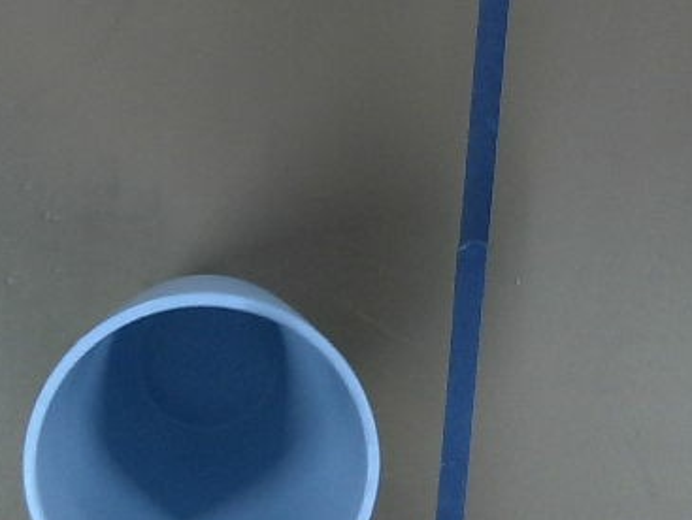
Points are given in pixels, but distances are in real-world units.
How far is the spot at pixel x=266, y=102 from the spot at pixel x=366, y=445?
I'd say 5.1in.
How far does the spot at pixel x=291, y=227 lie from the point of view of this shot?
Somewhere near 11.5in.
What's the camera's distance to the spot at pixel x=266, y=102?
The camera is 11.2in from the spot at pixel x=266, y=102.
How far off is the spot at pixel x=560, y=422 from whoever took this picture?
Roughly 12.3in.
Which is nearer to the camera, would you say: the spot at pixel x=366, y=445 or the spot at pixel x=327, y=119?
The spot at pixel x=366, y=445, by the look of it.
